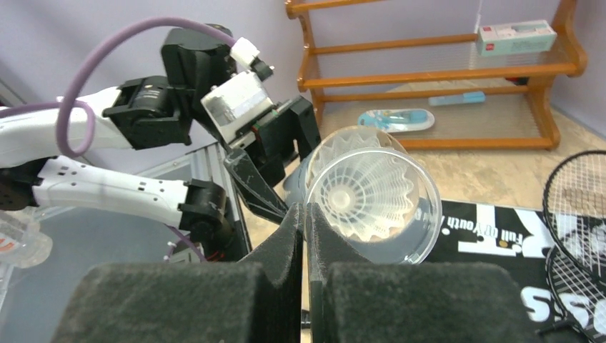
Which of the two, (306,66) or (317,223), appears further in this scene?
(306,66)

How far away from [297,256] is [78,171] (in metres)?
0.50

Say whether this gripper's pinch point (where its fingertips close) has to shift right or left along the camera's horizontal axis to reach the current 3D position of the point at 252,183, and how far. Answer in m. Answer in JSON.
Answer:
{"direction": "left", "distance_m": 0.052}

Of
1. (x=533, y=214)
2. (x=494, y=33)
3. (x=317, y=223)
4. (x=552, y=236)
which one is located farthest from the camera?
(x=494, y=33)

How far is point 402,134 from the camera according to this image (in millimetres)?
683

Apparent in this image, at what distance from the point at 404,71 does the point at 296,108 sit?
1.400 ft

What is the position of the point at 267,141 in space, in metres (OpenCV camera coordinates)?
(-0.041, -0.035, 0.309)

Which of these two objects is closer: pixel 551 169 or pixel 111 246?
pixel 551 169

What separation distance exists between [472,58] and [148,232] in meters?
0.75

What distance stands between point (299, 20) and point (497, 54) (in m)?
0.38

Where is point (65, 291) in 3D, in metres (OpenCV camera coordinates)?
(-0.485, 0.228, 0.610)

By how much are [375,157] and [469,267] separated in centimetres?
15.1

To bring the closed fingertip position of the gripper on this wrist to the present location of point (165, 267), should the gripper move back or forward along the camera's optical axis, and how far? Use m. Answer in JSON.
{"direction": "back", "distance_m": 0.116}

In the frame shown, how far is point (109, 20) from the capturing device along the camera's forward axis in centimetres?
54.6

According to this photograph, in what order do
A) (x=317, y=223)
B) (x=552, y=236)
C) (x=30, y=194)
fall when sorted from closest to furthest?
(x=317, y=223), (x=30, y=194), (x=552, y=236)

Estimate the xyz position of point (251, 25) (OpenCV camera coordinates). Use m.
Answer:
(-0.118, -0.309, 0.631)

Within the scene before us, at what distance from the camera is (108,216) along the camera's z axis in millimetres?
716

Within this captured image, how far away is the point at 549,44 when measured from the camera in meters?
0.53

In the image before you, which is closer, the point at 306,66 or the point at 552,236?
the point at 552,236

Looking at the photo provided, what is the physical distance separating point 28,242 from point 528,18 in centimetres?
111.4

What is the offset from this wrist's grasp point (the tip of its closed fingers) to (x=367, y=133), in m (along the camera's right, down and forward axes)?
(0.037, -0.041, 0.036)

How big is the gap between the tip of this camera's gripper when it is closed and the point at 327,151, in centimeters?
4.6

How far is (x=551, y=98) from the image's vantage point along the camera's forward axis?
26.39 inches

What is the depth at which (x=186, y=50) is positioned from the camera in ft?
0.94

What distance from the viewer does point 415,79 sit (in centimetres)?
57.1

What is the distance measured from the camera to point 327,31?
0.68 meters

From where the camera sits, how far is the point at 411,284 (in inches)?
1.29
